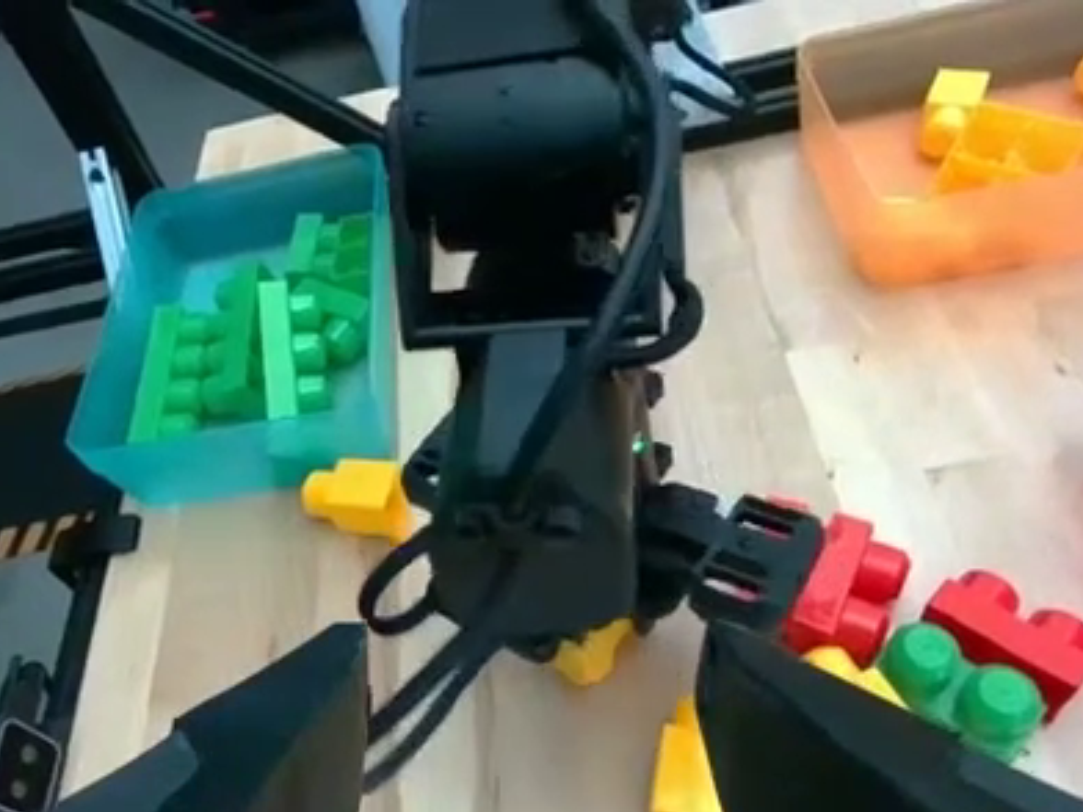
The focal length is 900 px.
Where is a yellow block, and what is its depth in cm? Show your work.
Position in the image: (962, 84)
Endpoints: (929, 155), (967, 69)
Span in pixels = √((967 - 929)² + (155 - 69)²) = 94 px
Real span ≈ 6.1 cm
Distance = focal length × real span / span in pixels = 900 × 6.1 / 94 = 58.4 cm
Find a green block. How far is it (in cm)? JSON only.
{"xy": [274, 294], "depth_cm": 57.3}
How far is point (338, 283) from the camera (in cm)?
59.9
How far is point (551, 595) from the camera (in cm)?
25.4
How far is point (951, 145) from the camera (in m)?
0.567
